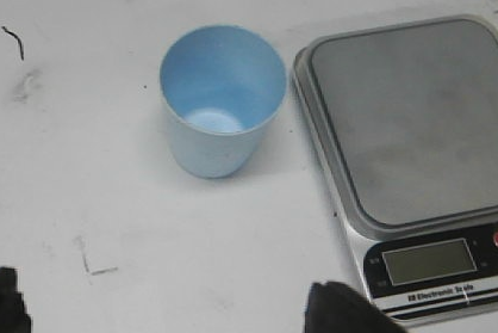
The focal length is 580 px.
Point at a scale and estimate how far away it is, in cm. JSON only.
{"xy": [431, 137], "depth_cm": 37.5}
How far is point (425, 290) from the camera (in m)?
0.351
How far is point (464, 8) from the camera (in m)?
0.467
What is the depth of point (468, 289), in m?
0.352
